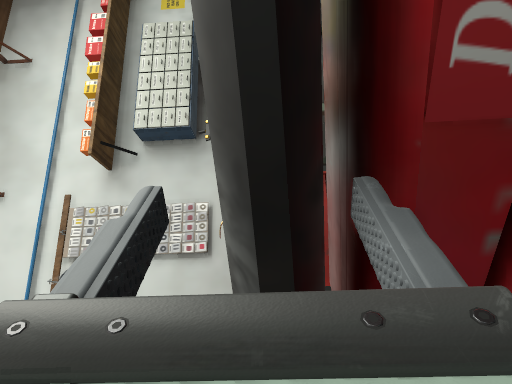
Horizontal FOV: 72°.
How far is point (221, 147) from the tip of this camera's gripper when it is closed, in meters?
0.036

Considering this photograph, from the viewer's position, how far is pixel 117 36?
241.1cm

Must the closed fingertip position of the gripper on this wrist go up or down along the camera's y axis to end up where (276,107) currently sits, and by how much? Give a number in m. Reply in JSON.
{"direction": "up", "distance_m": 0.040}

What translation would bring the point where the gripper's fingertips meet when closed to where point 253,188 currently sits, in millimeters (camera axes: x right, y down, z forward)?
(-2, -6, 3)

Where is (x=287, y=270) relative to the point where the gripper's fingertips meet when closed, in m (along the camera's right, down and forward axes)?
(0.016, 0.038, 0.024)

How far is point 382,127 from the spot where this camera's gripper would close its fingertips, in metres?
0.077

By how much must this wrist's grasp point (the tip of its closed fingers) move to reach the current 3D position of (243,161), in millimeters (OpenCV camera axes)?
(-7, -18, 0)

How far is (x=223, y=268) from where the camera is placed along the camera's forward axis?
200.6 cm

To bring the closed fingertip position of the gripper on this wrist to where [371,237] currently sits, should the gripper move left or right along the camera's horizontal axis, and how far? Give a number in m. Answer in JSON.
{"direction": "right", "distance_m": 0.042}

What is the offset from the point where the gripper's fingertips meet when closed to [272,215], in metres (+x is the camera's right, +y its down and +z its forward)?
(0.007, 0.008, 0.010)

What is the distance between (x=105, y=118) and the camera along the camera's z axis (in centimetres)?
218.0

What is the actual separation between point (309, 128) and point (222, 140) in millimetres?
44

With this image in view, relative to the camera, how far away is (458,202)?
7.06 inches

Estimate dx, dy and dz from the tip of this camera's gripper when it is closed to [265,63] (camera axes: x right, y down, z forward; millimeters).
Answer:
(3, -56, -21)

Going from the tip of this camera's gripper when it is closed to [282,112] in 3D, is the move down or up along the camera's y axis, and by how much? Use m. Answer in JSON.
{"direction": "up", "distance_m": 0.038}

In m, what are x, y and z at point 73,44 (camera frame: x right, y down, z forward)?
(-1.336, -1.080, 2.577)

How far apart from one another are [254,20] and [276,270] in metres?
0.121

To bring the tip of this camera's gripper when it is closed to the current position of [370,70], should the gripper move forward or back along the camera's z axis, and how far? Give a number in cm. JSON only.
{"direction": "forward", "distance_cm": 2.5}

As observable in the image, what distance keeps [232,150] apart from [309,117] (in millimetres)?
41

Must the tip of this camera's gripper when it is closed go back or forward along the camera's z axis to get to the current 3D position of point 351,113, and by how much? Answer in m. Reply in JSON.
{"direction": "forward", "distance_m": 0.080}
